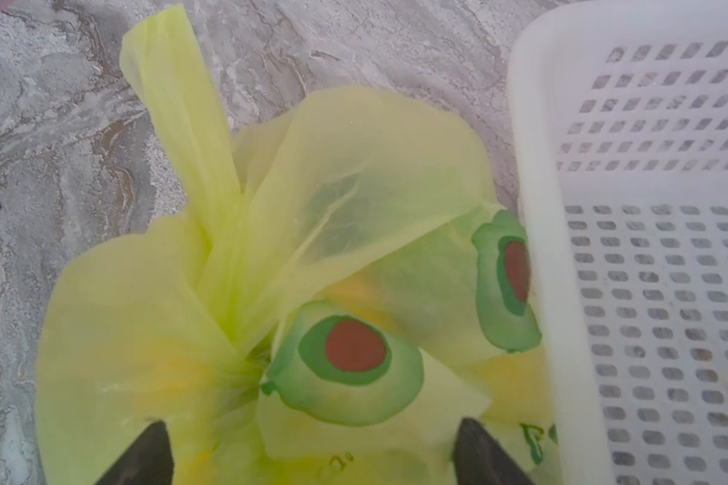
**Question:** Would you say the white basket at (695, 103) is left or right of the gripper?
**Answer:** right

**Question:** How far away from the fingertips is the plastic bag at (312, 318), in cm? Roughly is fine. Number only.
**Answer:** 3

**Question:** How far from the camera would you say the white basket at (695, 103) is, in cm? Roughly is fine. Number only.
**Answer:** 20

**Question:** How far above or below the gripper's pointing line does the white basket at (695, 103) sit in the in-hand camera, in cm? Roughly is fine.
**Answer:** up 4

